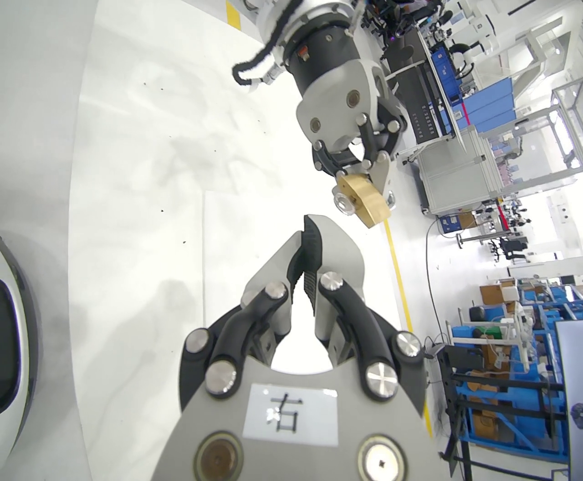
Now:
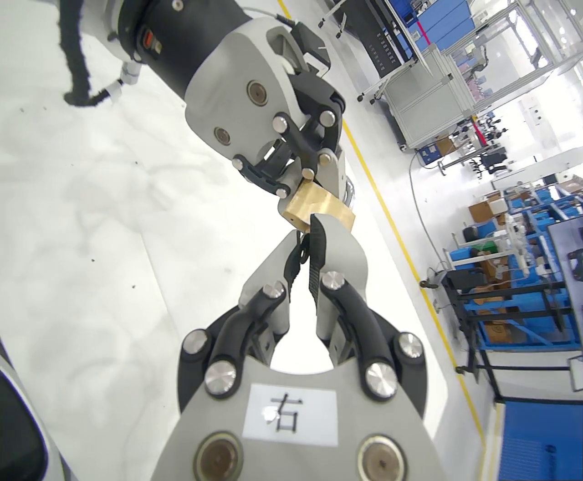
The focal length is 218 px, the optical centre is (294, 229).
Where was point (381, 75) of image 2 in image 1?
[418, 142]
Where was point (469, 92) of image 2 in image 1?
[499, 176]
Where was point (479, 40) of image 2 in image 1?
[518, 131]
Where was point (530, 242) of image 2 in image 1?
[536, 338]
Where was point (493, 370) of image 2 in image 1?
[471, 466]
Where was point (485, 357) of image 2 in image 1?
[465, 449]
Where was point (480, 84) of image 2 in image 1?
[512, 171]
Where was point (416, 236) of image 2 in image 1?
[421, 301]
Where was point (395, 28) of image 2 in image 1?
[440, 104]
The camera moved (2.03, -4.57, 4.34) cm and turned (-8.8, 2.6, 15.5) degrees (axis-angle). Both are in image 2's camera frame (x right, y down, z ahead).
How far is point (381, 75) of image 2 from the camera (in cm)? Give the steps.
Match in image 1: (418, 142)
Lens distortion: small
Without the rotation = (418, 142) rotated by (8.8, -2.6, -15.5) degrees = (382, 71)
Shift in y = 71 − 75 = -4 px, too small to triangulate
Depth ≈ 232.4 cm
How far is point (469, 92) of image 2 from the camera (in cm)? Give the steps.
Match in image 1: (499, 176)
Lens distortion: too large to triangulate
Depth ≈ 222.0 cm
